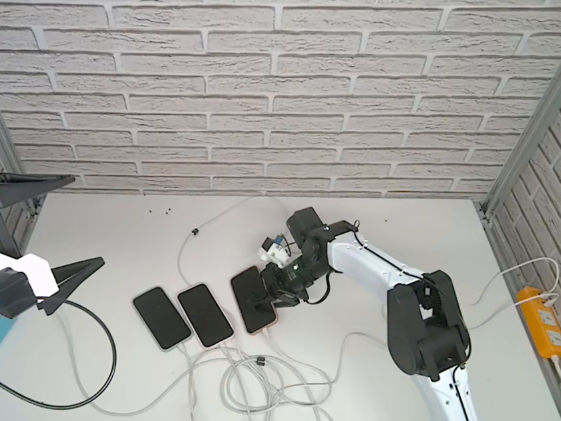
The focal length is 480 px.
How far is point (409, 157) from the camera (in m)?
1.157
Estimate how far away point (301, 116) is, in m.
1.066
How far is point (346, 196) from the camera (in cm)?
125.1
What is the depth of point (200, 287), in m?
1.053
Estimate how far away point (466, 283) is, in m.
1.080
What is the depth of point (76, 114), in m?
1.066
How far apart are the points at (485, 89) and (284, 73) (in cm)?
42.9
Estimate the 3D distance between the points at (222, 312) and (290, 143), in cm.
42.2
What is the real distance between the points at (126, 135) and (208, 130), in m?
0.190
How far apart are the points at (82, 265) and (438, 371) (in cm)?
48.1
